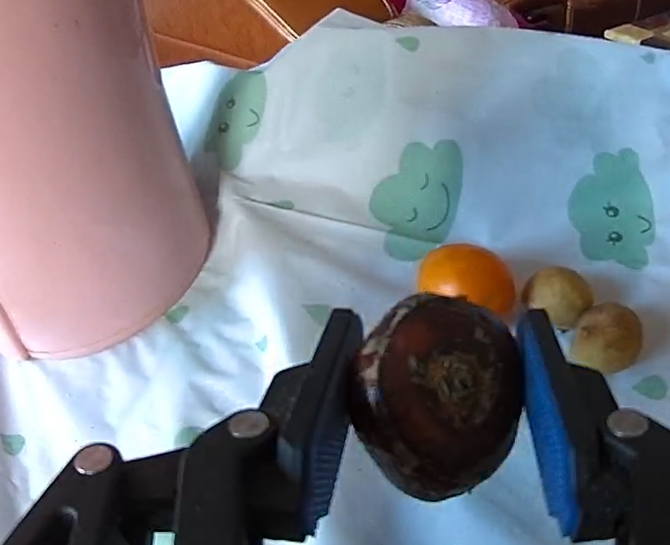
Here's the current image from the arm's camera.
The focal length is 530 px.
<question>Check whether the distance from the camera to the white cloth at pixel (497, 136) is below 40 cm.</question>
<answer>yep</answer>
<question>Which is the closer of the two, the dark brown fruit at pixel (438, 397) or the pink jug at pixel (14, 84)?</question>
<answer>the dark brown fruit</answer>
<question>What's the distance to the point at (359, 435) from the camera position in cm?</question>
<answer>10.2 cm</answer>
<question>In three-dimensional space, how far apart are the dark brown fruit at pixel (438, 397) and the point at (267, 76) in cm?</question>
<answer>23.1 cm</answer>
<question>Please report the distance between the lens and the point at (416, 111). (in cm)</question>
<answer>25.7 cm</answer>
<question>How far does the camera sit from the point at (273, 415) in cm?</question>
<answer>8.8 cm</answer>
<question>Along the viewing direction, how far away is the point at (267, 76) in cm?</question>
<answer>27.9 cm</answer>
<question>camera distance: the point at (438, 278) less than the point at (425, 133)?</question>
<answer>yep</answer>
